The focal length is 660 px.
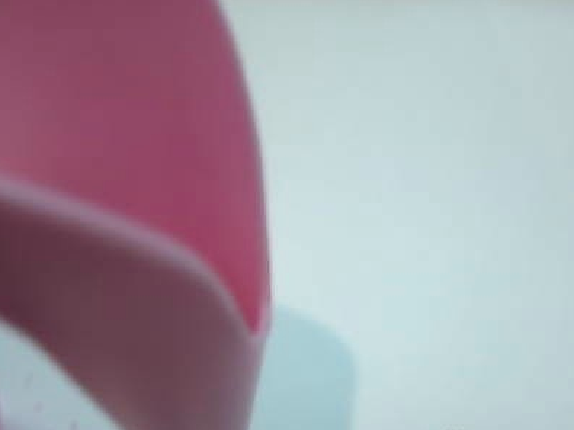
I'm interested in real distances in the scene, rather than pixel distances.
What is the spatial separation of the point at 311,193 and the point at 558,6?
7.45 inches

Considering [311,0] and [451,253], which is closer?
[451,253]

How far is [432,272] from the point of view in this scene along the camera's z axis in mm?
270

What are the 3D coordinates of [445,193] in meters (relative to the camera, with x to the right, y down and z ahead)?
(0.070, -0.009, 0.293)

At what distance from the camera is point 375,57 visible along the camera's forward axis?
1.130 feet

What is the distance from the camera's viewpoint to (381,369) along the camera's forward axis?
0.25m

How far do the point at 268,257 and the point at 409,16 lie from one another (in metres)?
0.17

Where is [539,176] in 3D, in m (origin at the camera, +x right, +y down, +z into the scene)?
(0.113, -0.017, 0.298)

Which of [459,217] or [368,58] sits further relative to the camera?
[368,58]

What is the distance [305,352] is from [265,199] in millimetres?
71

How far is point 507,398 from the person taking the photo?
0.24m

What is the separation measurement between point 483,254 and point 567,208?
4.6 centimetres

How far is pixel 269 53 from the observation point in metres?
0.35

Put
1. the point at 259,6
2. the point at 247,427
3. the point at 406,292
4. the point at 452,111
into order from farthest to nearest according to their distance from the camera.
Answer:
the point at 259,6 → the point at 452,111 → the point at 406,292 → the point at 247,427

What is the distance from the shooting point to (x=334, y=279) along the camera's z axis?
268 mm

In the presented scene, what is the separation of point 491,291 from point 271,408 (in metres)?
0.10

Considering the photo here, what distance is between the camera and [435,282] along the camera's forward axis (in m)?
0.27

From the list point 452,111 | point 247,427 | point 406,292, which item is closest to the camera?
point 247,427

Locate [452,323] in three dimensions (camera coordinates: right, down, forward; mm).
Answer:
(64, 42, 257)

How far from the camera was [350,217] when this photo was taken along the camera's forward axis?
28.6 cm

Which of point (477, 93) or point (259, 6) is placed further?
point (259, 6)

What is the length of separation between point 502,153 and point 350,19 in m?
0.12

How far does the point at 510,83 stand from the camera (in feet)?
1.09
